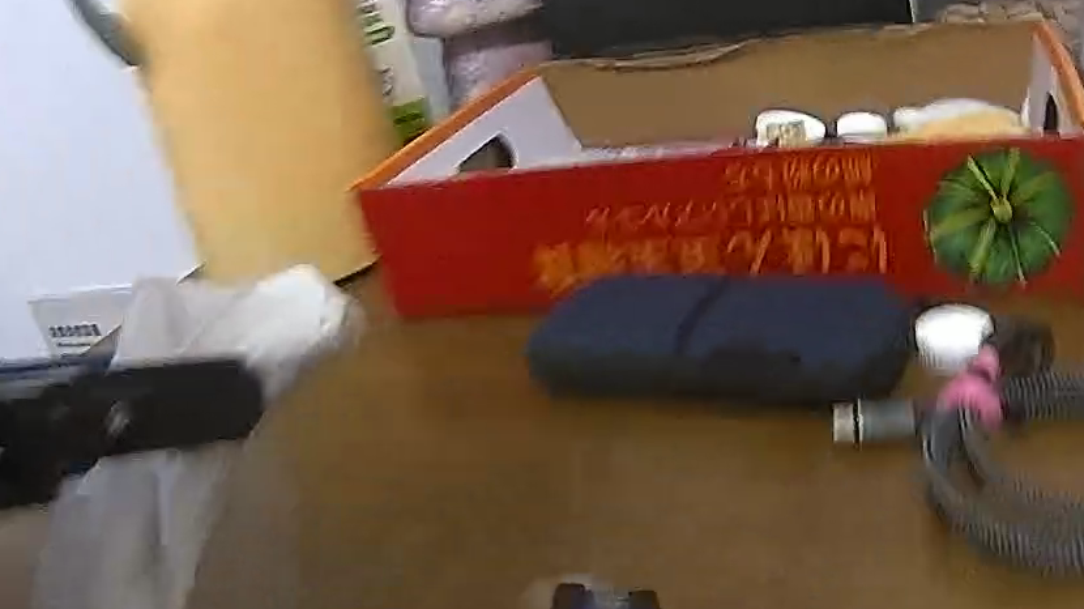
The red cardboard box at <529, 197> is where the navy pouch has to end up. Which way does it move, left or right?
Left
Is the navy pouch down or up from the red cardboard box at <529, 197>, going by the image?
Down
